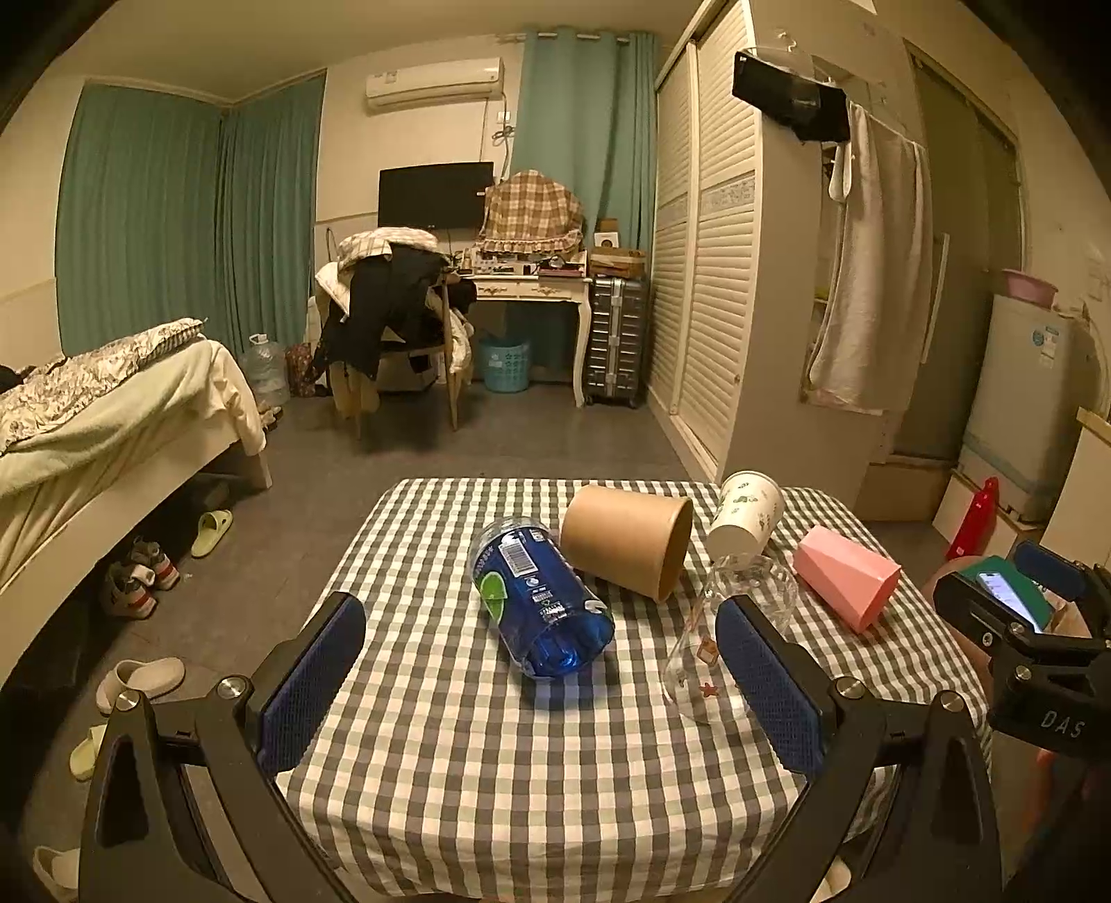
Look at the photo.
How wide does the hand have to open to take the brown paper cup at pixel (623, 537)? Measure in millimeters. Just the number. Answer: 71
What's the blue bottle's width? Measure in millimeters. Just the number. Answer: 59
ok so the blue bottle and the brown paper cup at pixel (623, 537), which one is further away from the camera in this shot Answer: brown paper cup
